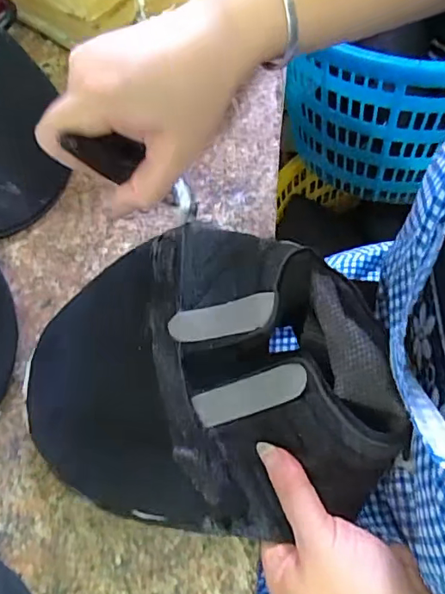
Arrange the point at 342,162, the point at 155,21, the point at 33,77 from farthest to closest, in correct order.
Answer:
the point at 342,162, the point at 33,77, the point at 155,21

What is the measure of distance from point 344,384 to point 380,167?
0.583 metres

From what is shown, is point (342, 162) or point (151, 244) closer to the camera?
point (151, 244)

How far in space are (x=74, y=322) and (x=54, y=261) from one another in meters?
0.062

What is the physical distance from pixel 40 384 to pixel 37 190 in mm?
147

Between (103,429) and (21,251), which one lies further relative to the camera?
(21,251)

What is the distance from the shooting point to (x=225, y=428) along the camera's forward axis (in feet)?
1.030

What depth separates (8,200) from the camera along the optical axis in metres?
0.373

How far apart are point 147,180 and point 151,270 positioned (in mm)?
77

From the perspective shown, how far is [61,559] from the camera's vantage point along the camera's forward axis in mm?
299

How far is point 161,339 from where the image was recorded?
0.329m

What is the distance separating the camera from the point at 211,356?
32.3 centimetres

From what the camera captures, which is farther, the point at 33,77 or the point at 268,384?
the point at 33,77

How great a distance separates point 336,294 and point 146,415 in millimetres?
132

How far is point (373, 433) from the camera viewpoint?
27.3 cm

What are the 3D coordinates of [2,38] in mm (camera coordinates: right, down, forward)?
(-166, -195, 378)

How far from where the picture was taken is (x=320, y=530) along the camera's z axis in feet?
0.899

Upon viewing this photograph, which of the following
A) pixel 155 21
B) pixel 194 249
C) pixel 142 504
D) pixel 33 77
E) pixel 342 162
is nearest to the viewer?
pixel 155 21

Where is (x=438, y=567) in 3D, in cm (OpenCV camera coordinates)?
(8.2, 10.3, 20.9)

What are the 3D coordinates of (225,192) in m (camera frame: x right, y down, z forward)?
(0.002, -0.077, 0.379)

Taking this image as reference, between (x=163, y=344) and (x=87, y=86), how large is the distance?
0.158 meters

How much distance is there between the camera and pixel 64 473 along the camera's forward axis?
0.299 m

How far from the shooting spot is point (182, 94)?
25.2 cm
